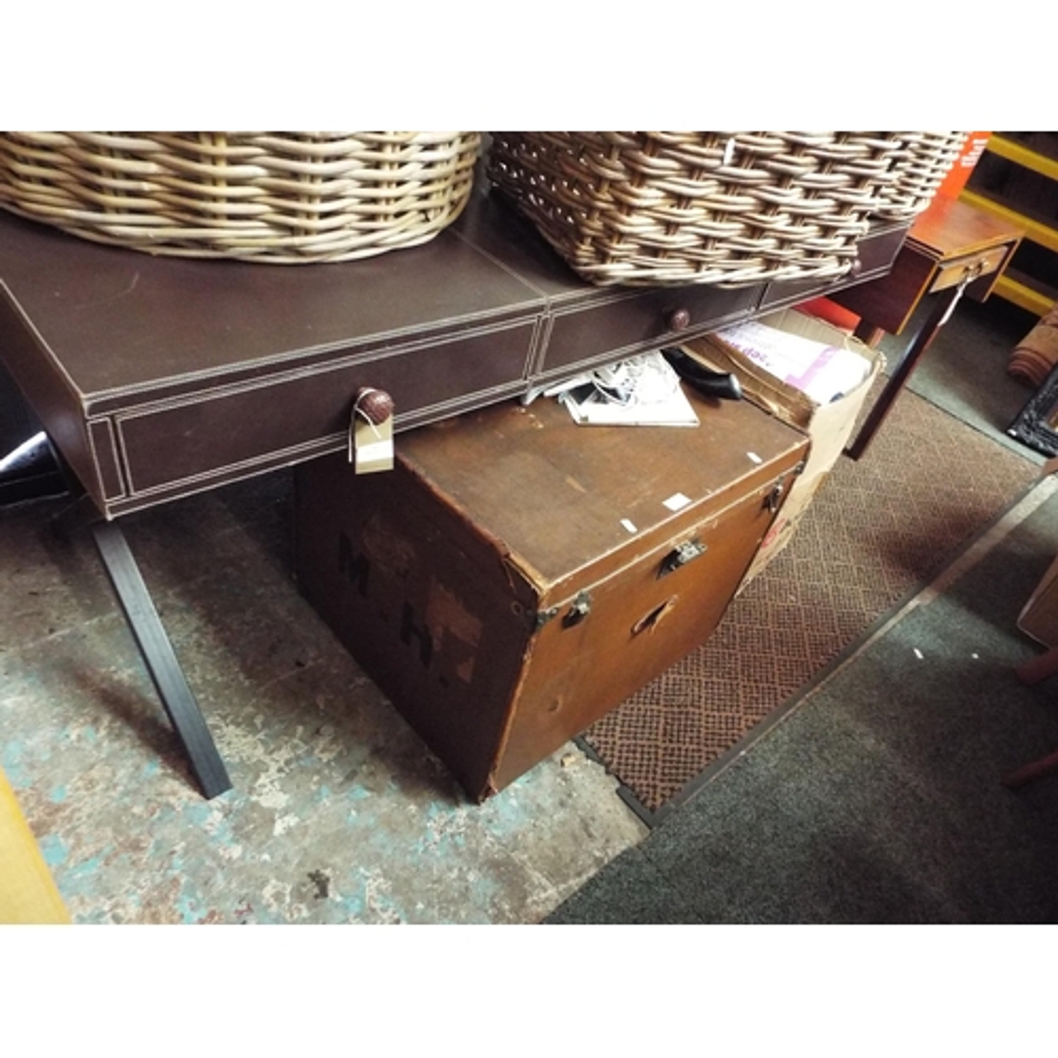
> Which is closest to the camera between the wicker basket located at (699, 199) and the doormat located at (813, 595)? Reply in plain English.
From the camera's viewpoint, the closer of the wicker basket located at (699, 199) and the doormat located at (813, 595) is the wicker basket.
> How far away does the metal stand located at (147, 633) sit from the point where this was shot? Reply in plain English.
Along the camera's viewing axis, the metal stand located at (147, 633) is 140.5 centimeters out.
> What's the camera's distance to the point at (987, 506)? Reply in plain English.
From where the picture was taken, the point at (987, 506) is about 240.8 centimeters away.
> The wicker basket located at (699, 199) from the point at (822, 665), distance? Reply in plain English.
Straight-line distance, the wicker basket located at (699, 199) to the point at (822, 665): 99.2 centimeters.
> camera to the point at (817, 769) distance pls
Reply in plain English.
The point at (817, 769) is at a depth of 172.8 centimeters.
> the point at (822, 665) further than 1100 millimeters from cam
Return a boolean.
true
